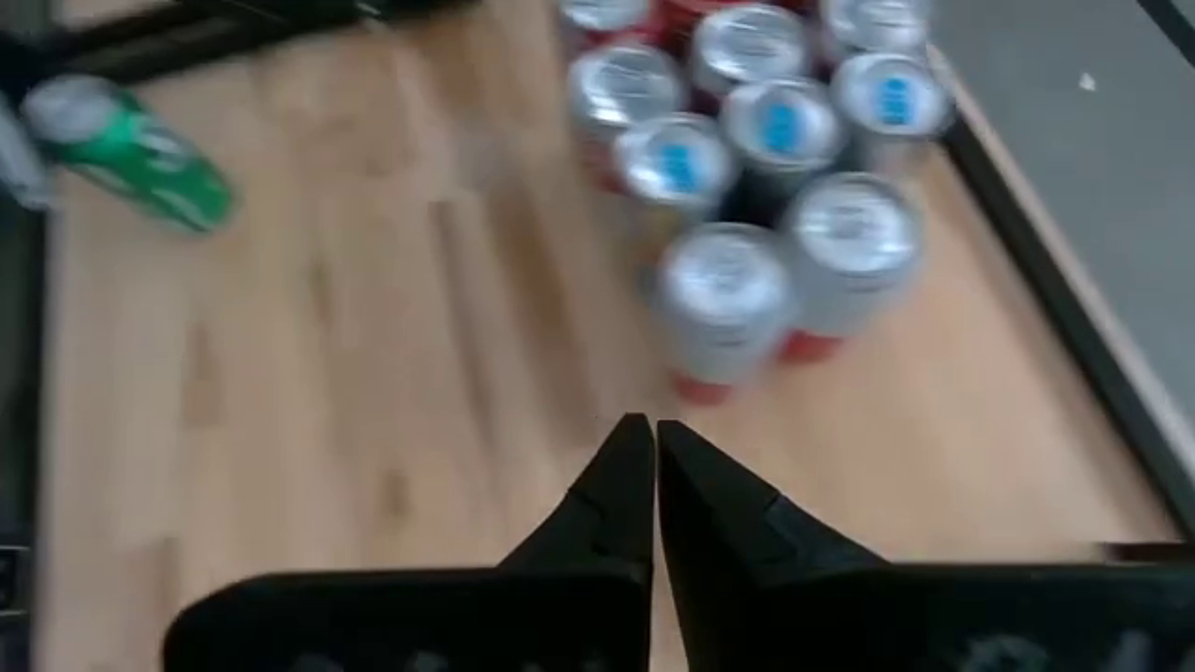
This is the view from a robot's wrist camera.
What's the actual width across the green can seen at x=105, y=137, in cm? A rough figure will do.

It's about 6 cm across.

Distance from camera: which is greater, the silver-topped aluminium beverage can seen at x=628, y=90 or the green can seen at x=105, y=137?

The green can is the more distant one.

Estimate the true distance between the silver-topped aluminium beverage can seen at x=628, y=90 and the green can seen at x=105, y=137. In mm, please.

~353 mm

